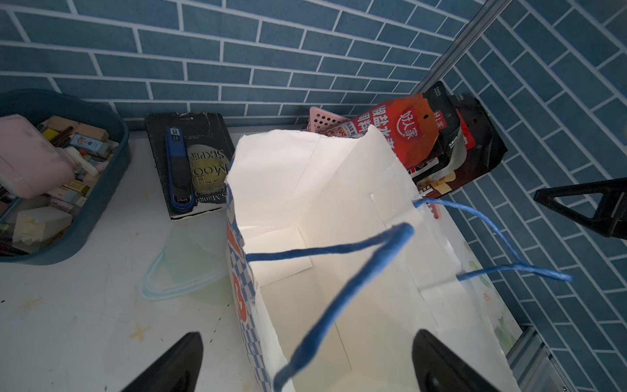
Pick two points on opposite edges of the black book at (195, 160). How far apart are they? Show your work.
Actual size ≈ 20.7 cm
Edges: (183, 113), (209, 210)
Size in the image = √((209 − 183)² + (210 − 113)²) = 100 px
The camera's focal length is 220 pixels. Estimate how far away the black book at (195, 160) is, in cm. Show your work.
Depth = focal length × actual size / size in the image = 220 × 20.7 / 100 = 45.5 cm
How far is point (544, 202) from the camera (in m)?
0.31
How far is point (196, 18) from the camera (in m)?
0.33
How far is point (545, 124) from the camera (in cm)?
52.9
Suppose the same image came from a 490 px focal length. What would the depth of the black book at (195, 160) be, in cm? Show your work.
Depth = focal length × actual size / size in the image = 490 × 20.7 / 100 = 101.4 cm
